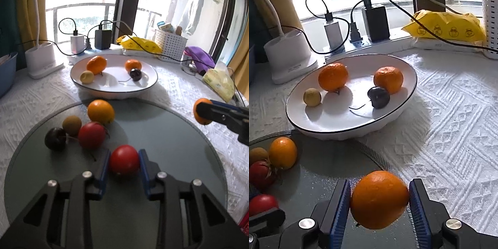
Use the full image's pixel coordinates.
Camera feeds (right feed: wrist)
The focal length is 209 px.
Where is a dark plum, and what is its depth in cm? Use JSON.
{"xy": [379, 97], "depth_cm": 24.2}
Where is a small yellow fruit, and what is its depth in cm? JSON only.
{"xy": [313, 96], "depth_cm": 27.5}
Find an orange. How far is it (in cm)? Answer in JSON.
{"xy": [379, 204], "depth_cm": 10.9}
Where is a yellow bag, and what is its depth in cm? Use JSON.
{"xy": [446, 26], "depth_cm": 31.4}
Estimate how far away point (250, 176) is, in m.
0.187
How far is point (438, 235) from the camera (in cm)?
7.3
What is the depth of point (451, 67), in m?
0.312
